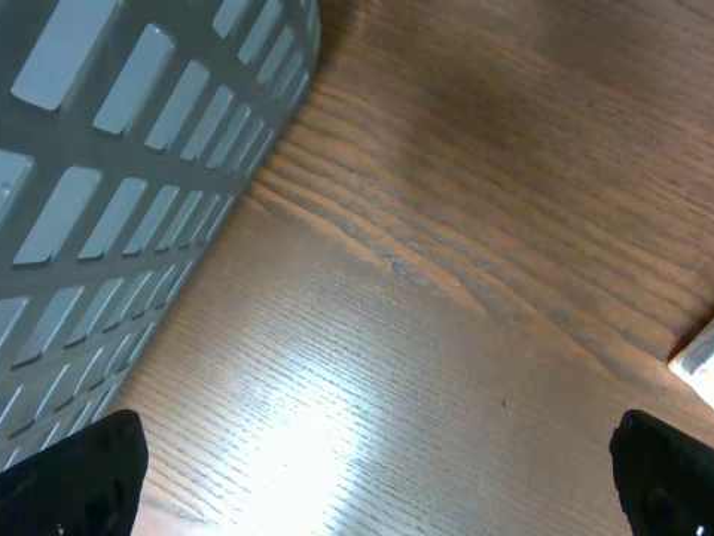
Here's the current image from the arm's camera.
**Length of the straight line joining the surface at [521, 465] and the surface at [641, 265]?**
That's roughly 0.129 m.

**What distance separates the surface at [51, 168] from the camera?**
The surface at [51, 168] sits about 0.113 m away.

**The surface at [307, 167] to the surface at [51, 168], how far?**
approx 0.174 m

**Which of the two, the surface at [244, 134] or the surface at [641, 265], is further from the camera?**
Probably the surface at [641, 265].

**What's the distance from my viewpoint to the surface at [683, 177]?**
I'd say 0.254 m.

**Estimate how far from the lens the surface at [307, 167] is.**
Somewhere near 0.278 m.

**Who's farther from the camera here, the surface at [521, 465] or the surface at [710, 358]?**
It's the surface at [521, 465].

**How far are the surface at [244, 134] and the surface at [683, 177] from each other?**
Best guess: 0.231 m.

